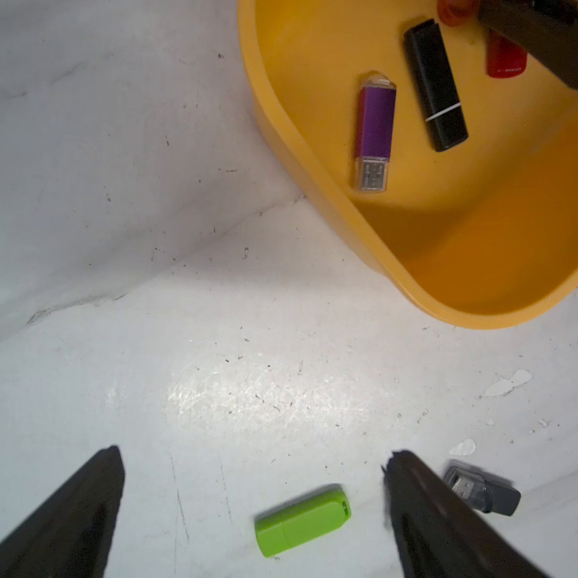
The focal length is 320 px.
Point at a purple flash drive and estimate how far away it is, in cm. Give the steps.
Pixel: (374, 119)
Edges: (357, 131), (392, 134)
Apparent span = √((392 − 357)² + (134 − 131)²) = 35 px
True span ≈ 1.7 cm
Distance = focal length × true span / apparent span = 320 × 1.7 / 35 = 15.5 cm
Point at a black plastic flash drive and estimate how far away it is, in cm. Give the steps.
Pixel: (436, 85)
Edges: (417, 90), (454, 80)
Apparent span = √((454 − 417)² + (90 − 80)²) = 38 px
True span ≈ 1.8 cm
Distance = focal length × true span / apparent span = 320 × 1.8 / 38 = 15.2 cm
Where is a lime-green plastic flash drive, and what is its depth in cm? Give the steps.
Pixel: (301, 523)
Edges: (257, 541), (348, 502)
Apparent span = √((348 − 257)² + (541 − 502)²) = 99 px
True span ≈ 5.8 cm
Distance = focal length × true span / apparent span = 320 × 5.8 / 99 = 18.7 cm
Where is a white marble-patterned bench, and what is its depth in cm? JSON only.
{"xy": [56, 251], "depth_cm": 16.1}
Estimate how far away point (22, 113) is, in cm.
15.0
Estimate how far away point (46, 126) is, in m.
0.152
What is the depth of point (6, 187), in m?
0.154
